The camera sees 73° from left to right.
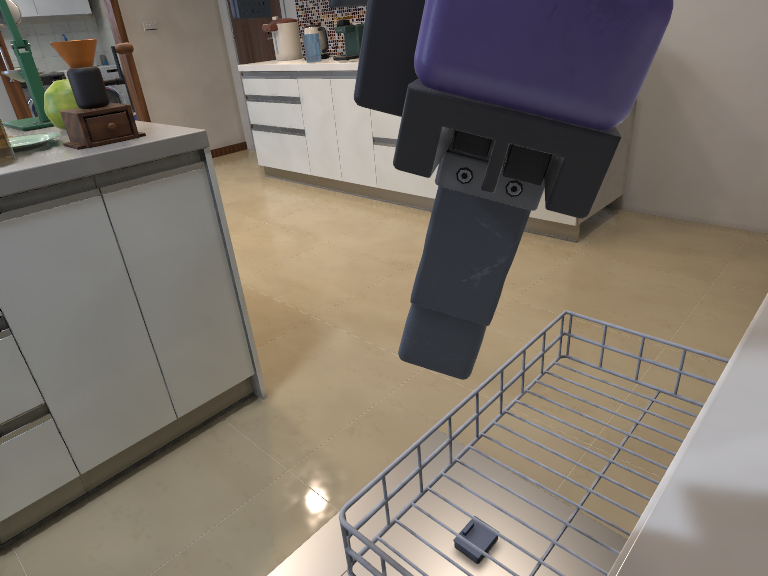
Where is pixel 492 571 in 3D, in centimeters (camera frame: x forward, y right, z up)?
(94.6, 19.8, -51.6)

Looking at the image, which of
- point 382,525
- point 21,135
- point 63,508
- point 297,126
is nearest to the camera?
point 382,525

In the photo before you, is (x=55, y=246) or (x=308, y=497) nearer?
(x=55, y=246)

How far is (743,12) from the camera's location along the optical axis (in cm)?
229.0

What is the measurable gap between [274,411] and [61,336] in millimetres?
663

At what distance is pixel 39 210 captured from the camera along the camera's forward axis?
111.5 centimetres

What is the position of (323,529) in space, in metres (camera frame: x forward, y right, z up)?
(1.041, -0.121, -0.484)

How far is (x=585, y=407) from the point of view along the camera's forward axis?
1.56 metres

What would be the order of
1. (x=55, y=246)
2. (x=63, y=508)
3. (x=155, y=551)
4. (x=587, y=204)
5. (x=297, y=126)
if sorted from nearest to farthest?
(x=587, y=204), (x=55, y=246), (x=155, y=551), (x=63, y=508), (x=297, y=126)

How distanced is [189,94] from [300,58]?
1.49 metres

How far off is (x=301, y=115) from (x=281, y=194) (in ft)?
1.91

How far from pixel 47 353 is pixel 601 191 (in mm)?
2499

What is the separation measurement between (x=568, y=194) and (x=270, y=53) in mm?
5033

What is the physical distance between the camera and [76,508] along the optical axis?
137.3cm

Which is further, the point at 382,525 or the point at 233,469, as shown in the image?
the point at 233,469

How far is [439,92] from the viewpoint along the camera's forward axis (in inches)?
4.63

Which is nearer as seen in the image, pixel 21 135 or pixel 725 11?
pixel 21 135

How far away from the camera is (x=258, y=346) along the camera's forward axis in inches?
79.06

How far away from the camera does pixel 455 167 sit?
0.15 m

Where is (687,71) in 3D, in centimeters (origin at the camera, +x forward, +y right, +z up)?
(251.6, 147.1, 104.9)

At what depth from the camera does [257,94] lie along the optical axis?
392.3cm

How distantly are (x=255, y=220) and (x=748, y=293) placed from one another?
2.66 metres

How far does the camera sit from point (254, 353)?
163.5cm
